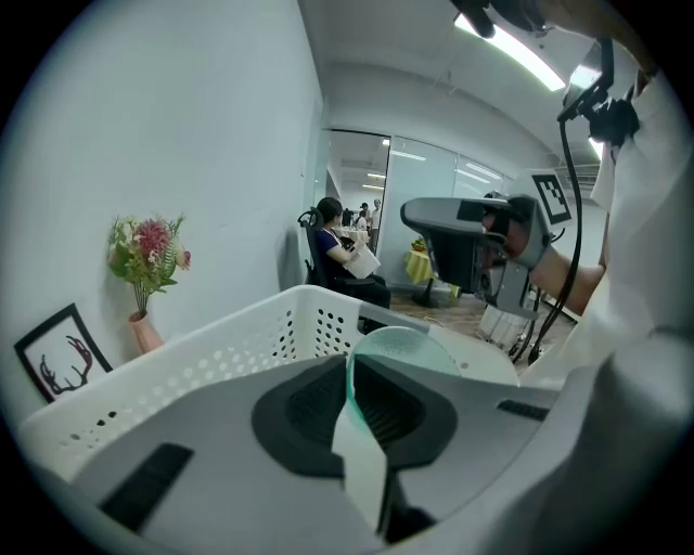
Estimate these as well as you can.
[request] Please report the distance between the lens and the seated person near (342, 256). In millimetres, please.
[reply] 1192 millimetres.
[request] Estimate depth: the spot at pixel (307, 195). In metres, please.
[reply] 1.563 metres.
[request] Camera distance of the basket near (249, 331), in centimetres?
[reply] 15.3 centimetres.
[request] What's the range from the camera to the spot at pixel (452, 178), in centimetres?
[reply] 208.1 centimetres.
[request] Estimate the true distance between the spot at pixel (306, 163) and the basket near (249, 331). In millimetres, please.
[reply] 1676 millimetres.
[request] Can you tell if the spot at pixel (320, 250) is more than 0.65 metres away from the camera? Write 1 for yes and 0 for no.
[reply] 1
